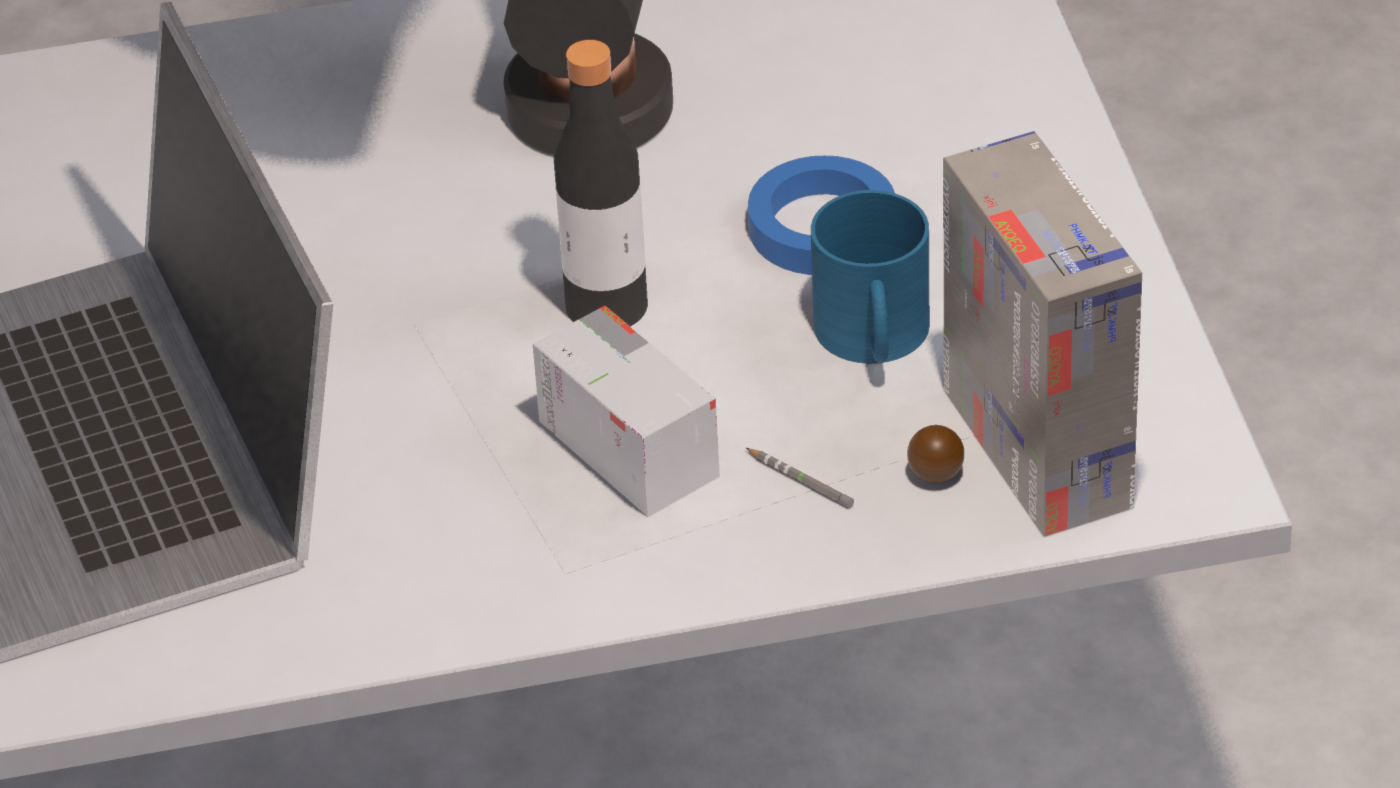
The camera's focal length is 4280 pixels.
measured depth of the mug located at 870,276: 2.99 m
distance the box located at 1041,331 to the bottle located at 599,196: 0.37 m
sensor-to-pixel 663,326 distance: 3.09 m
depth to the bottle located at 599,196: 3.00 m
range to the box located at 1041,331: 2.80 m
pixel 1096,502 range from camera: 2.91 m
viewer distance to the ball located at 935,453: 2.93 m
